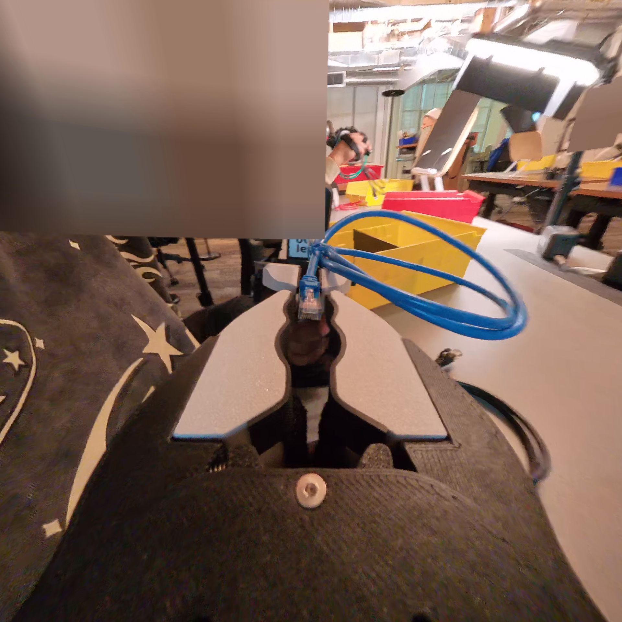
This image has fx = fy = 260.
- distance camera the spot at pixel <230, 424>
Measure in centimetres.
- 6.6 centimetres
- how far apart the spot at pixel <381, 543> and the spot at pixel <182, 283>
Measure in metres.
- 2.638 metres
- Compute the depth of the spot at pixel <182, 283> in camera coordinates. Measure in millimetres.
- 2384 millimetres
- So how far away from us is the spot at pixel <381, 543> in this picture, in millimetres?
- 43 millimetres
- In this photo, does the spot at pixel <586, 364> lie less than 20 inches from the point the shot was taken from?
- Yes
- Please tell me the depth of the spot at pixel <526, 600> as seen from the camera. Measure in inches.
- 1.5 inches
